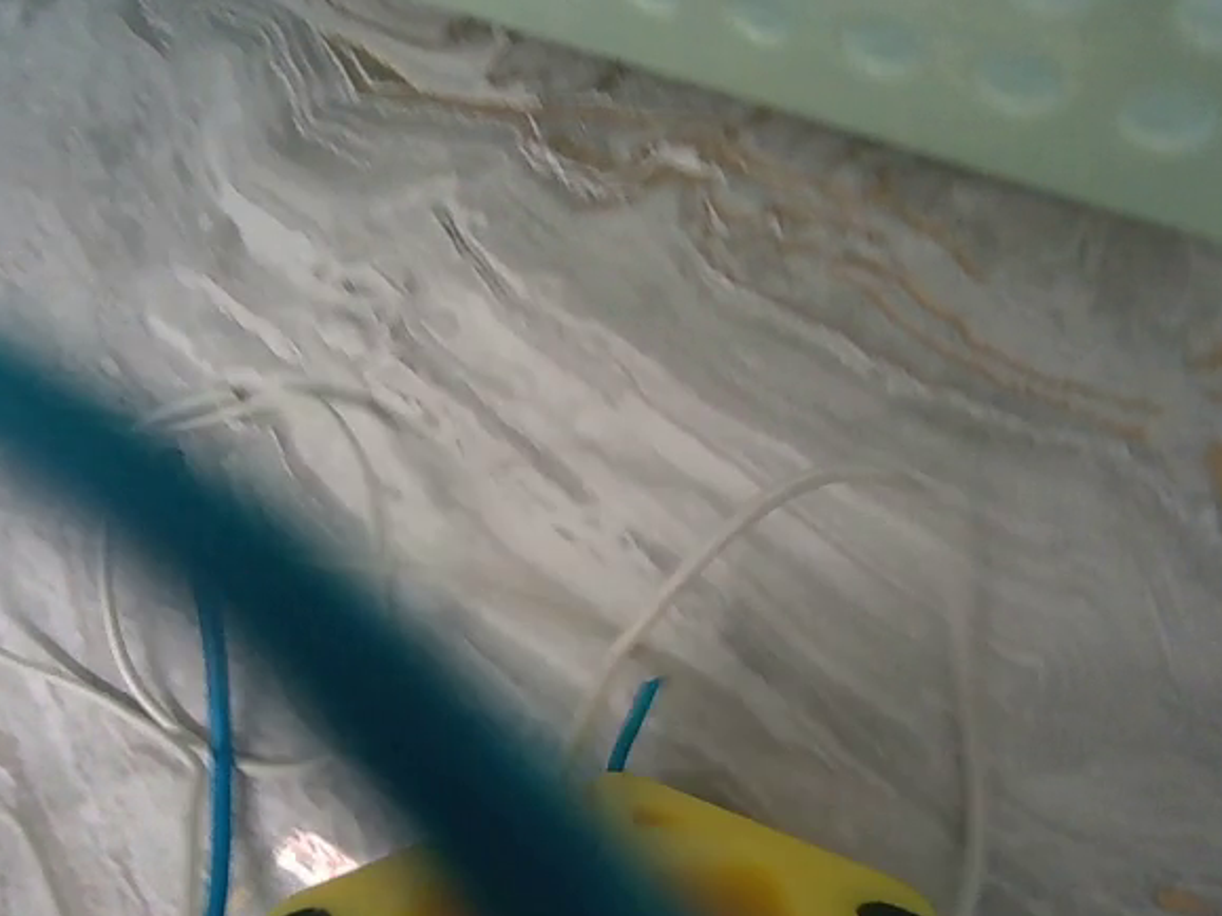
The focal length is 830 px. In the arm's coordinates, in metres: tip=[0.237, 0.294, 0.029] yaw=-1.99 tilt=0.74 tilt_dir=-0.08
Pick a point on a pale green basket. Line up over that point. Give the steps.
Pale green basket: at (1111, 104)
Spot straight below the gripper: (623, 808)
Error right in the image ≈ 0.060 m
Error up in the image ≈ 0.069 m
Image right, in the arm's axes = (cos(yaw), sin(yaw)) = (cos(-1.99), sin(-1.99)) = (-0.407, -0.913)
Image up, in the arm's axes = (-sin(yaw), cos(yaw)) = (0.913, -0.407)
Move = error right × image right + error up × image up = 0.060 × (-0.407, -0.913) + 0.069 × (0.913, -0.407) = (0.039, -0.083) m
Goal = tip + move = (0.237, 0.294) + (0.039, -0.083) = (0.276, 0.211) m
Distance to move = √(0.039² + (-0.083)²) = 0.092 m
Lined up already (within 0.02 m)? 0.092 ≥ 0.02, so no
